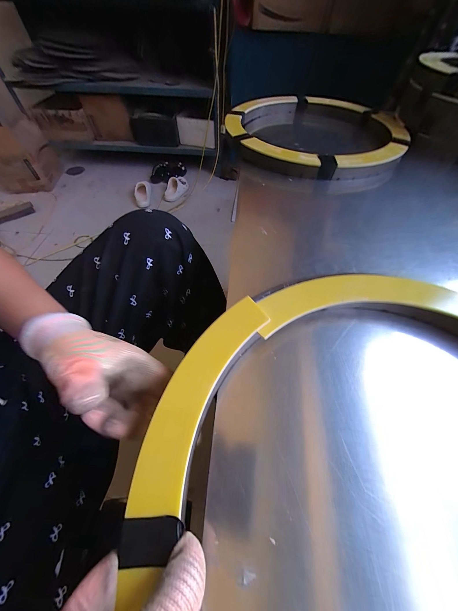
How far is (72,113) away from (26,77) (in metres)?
0.292

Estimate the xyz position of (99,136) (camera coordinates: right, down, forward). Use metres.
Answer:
(-0.918, -1.199, 1.580)

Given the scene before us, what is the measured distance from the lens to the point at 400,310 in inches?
8.33

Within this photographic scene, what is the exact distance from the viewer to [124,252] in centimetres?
29.7

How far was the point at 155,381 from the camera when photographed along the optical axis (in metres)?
0.187

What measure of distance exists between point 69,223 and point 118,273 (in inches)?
73.83

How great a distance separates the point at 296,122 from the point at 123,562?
770mm

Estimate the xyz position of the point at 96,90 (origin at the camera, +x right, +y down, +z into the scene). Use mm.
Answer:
(-845, -1376, 1426)

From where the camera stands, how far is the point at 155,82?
1320 mm

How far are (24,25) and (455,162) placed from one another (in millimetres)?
2340

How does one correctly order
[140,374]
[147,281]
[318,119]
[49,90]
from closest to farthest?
[140,374], [147,281], [318,119], [49,90]

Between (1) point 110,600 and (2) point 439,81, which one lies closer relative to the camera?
(1) point 110,600

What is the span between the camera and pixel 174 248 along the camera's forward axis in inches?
12.82

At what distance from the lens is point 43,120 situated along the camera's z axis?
149.8 centimetres

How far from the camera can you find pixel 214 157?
157.4cm

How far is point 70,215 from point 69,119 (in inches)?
24.19

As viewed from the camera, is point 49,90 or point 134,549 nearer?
point 134,549

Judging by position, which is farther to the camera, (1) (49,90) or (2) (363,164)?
(1) (49,90)

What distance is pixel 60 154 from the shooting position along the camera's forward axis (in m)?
1.575

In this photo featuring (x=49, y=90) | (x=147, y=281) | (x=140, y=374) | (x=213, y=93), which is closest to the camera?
(x=140, y=374)

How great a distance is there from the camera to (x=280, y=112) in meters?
0.535

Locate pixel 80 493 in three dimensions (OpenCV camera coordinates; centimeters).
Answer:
(-20.4, 25.9, 30.8)

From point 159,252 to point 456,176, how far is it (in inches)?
21.41
